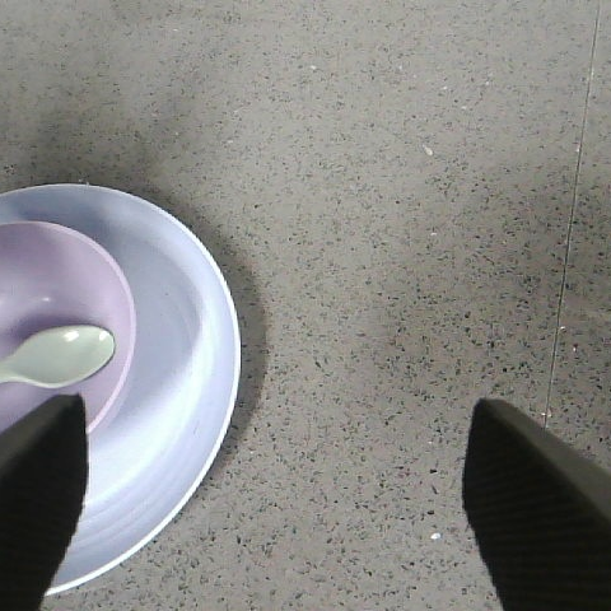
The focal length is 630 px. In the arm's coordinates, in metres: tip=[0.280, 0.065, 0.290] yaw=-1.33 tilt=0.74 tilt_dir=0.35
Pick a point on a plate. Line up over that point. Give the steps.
Plate: at (153, 452)
Going straight down, the gripper lands at: (317, 493)
Offset right in the picture: about -0.084 m
Offset up in the picture: about 0.020 m
Picture right, in the arm's axes = (cos(yaw), sin(yaw)) = (cos(-1.33), sin(-1.33)) = (0.238, -0.971)
Picture up, in the arm's axes = (-sin(yaw), cos(yaw)) = (0.971, 0.238)
Move = offset right * picture right + offset up * picture up = -0.084 * (0.238, -0.971) + 0.020 * (0.971, 0.238) = (-0.001, 0.086) m
New position = tip + move = (0.280, 0.065) + (-0.001, 0.086) = (0.279, 0.151) m
Length of the move = sqrt((-0.001)^2 + 0.086^2) = 0.086 m
Already lined up (within 0.02 m)? 0.086 >= 0.02, so no
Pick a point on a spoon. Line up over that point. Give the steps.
Spoon: at (57, 357)
Going straight down, the gripper lands at: (317, 493)
Offset right in the picture: about -0.137 m
Offset up in the picture: about 0.069 m
Picture right, in the arm's axes = (cos(yaw), sin(yaw)) = (cos(-1.33), sin(-1.33)) = (0.238, -0.971)
Picture up, in the arm's axes = (-sin(yaw), cos(yaw)) = (0.971, 0.238)
Move = offset right * picture right + offset up * picture up = -0.137 * (0.238, -0.971) + 0.069 * (0.971, 0.238) = (0.034, 0.149) m
New position = tip + move = (0.280, 0.065) + (0.034, 0.149) = (0.314, 0.214) m
Length of the move = sqrt(0.034^2 + 0.149^2) = 0.153 m
Already lined up (within 0.02 m)? 0.153 >= 0.02, so no
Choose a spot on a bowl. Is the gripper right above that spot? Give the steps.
Bowl: at (12, 280)
Going straight down, the gripper lands at: (317, 493)
Offset right in the picture: about -0.168 m
Offset up in the picture: about 0.112 m
Picture right, in the arm's axes = (cos(yaw), sin(yaw)) = (cos(-1.33), sin(-1.33)) = (0.238, -0.971)
Picture up, in the arm's axes = (-sin(yaw), cos(yaw)) = (0.971, 0.238)
Move = offset right * picture right + offset up * picture up = -0.168 * (0.238, -0.971) + 0.112 * (0.971, 0.238) = (0.069, 0.190) m
New position = tip + move = (0.280, 0.065) + (0.069, 0.190) = (0.349, 0.255) m
Length of the move = sqrt(0.069^2 + 0.190^2) = 0.202 m
Lined up (within 0.02 m)? 0.202 >= 0.02, so no
